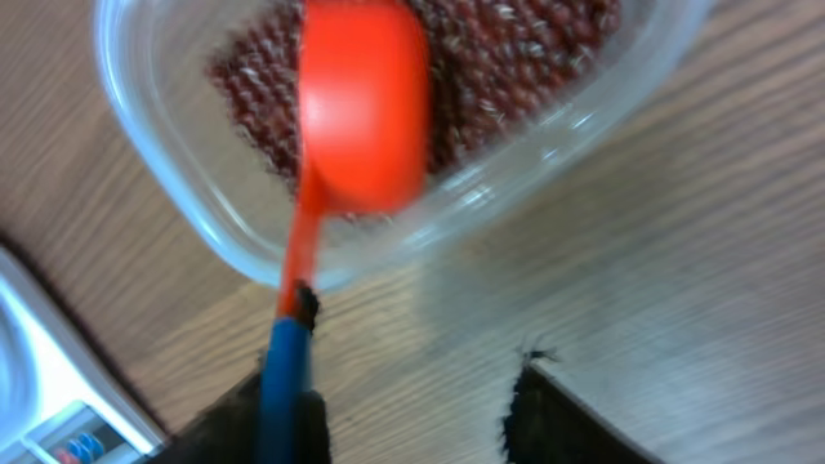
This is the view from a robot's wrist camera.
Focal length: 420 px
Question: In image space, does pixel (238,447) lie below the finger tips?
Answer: yes

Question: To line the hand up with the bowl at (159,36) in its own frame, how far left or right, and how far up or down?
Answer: left by 0.079 metres, then up by 0.072 metres

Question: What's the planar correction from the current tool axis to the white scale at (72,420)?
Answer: left by 0.207 metres, then down by 0.141 metres

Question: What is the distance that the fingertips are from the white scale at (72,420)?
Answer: approximately 0.273 metres

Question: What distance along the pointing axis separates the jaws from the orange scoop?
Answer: approximately 0.056 metres

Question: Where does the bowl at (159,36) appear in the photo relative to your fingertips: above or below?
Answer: above

